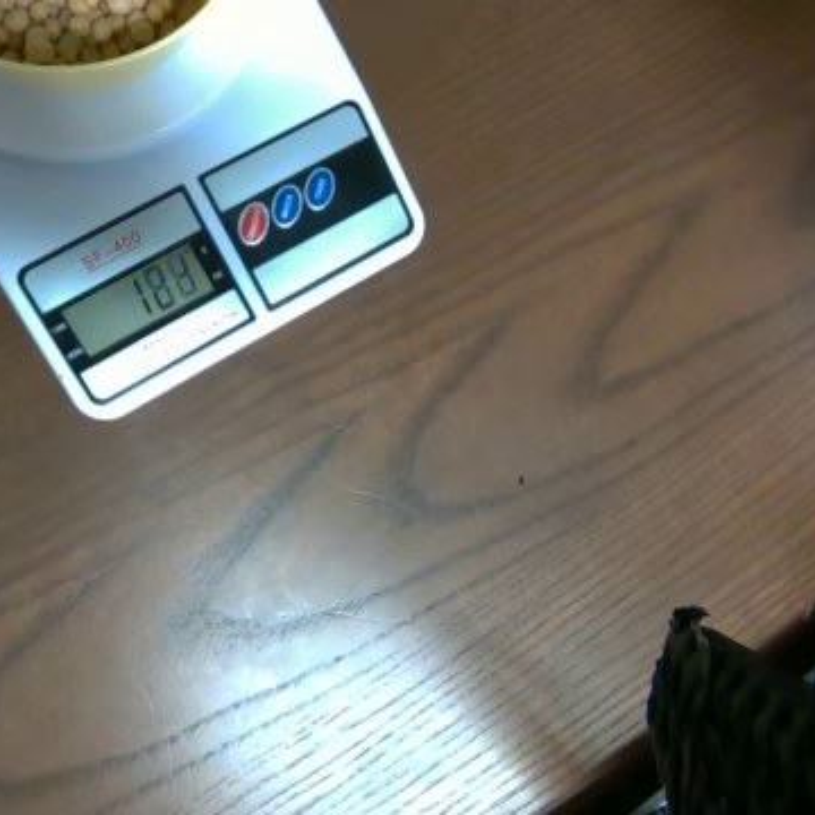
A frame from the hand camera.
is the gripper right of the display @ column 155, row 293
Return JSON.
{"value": true}
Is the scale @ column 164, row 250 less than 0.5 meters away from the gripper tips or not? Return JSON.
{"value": true}
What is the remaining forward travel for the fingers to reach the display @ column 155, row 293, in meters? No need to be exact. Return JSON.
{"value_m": 0.19}
